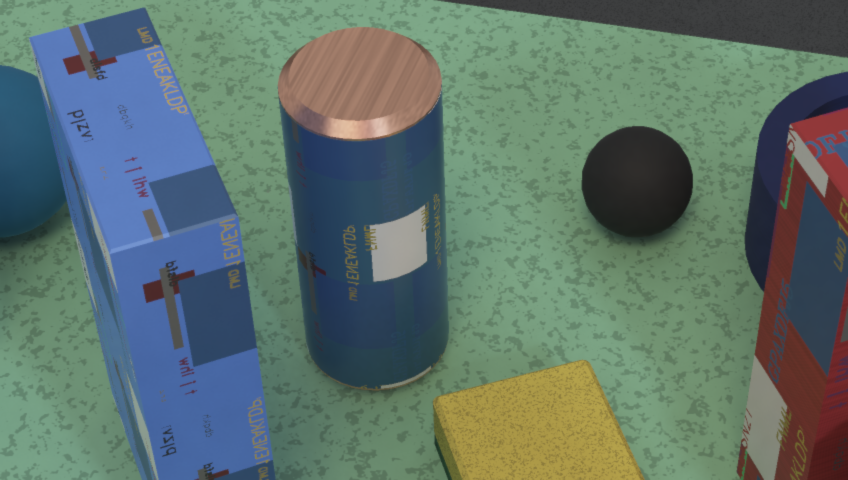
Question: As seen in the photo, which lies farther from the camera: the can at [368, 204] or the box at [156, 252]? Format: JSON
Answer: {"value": "can"}

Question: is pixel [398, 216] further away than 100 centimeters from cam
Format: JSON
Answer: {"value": false}

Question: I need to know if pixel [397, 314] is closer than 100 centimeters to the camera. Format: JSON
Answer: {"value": true}

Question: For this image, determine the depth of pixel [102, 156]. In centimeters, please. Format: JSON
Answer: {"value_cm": 53.4}

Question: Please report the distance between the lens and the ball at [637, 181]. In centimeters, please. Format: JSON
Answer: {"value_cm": 71.5}

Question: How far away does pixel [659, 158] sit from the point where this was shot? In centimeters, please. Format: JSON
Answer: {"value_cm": 71.7}

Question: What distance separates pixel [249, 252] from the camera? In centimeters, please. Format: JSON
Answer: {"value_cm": 74.6}

